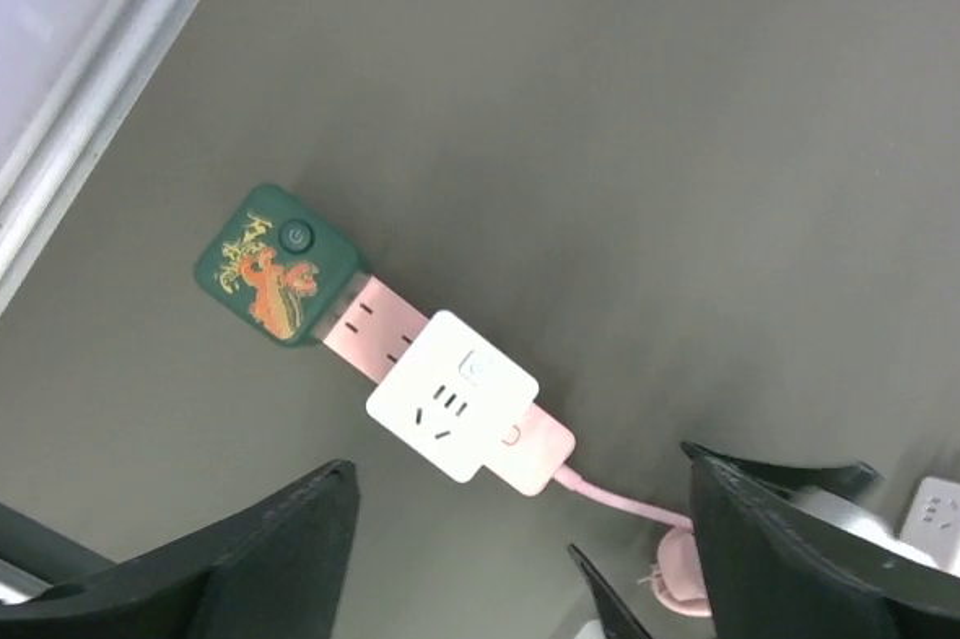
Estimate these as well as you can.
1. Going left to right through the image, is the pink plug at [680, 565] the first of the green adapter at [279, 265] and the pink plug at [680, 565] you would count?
no
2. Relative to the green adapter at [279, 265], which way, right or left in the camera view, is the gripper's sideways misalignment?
right
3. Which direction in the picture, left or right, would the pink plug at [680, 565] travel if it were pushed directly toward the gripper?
left
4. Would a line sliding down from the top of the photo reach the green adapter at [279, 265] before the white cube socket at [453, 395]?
yes
